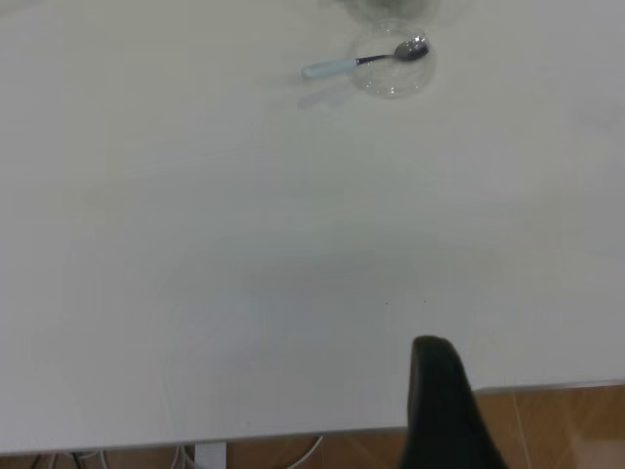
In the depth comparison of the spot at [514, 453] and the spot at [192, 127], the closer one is the spot at [192, 127].
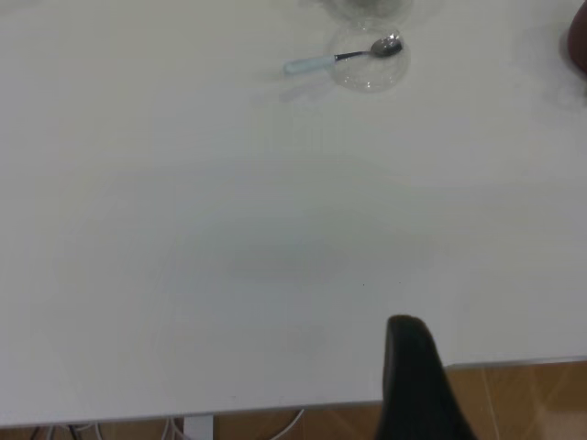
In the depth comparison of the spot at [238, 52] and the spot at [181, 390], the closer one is the spot at [181, 390].
